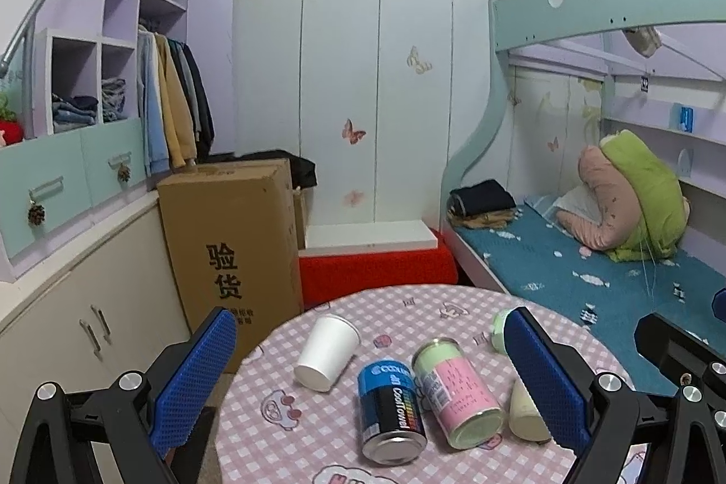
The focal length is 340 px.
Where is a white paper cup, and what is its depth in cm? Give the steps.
Position in the image: (326, 351)
Opposite edges: (304, 343), (348, 364)
Span in pixels = sqrt((348 - 304)^2 + (364 - 343)^2) = 49 px
True span: about 6.2 cm
Depth = focal length * true span / span in pixels = 340 * 6.2 / 49 = 43.0 cm
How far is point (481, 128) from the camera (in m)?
1.788
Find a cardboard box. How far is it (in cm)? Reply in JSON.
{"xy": [230, 245], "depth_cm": 108.7}
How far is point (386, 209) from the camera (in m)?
1.900
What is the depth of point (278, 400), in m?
0.378
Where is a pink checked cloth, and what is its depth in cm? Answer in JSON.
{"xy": [369, 467], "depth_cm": 28.8}
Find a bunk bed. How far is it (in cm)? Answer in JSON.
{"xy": [592, 267], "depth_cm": 123.5}
